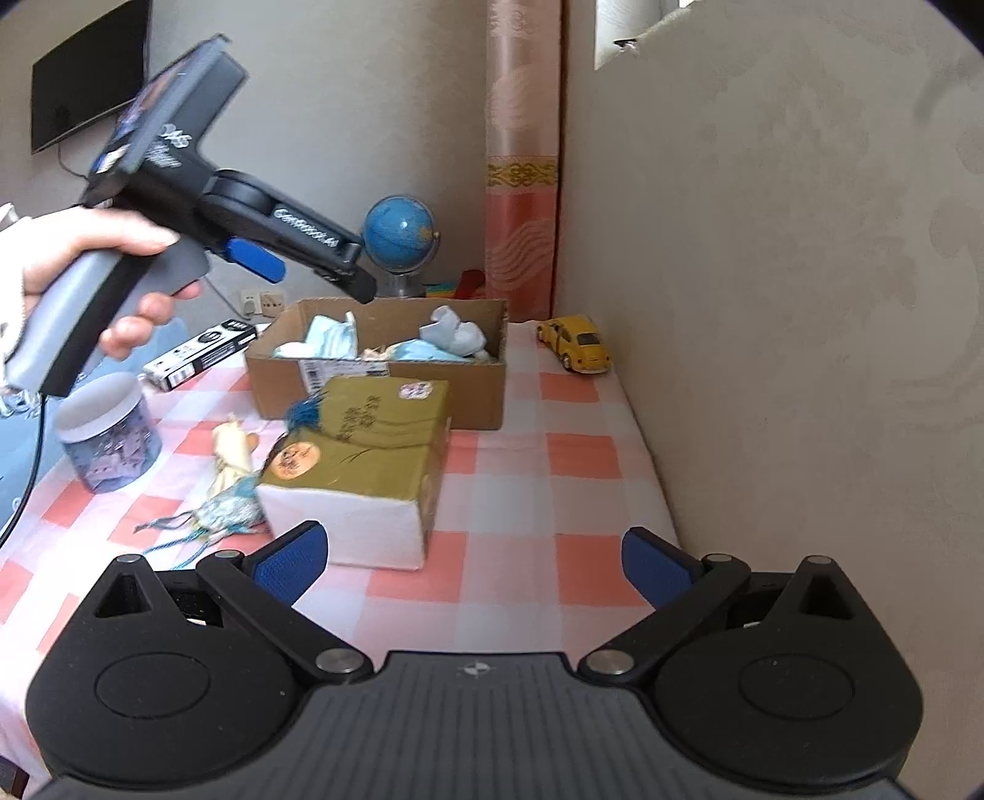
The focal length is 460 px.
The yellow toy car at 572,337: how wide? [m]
approximately 0.051 m
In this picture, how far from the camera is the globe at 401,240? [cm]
approximately 109.9 cm
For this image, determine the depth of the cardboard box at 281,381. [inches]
approximately 14.5 in
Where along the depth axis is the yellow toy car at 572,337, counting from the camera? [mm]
approximately 469 mm
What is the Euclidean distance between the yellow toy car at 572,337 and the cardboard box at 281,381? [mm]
approximately 290 mm
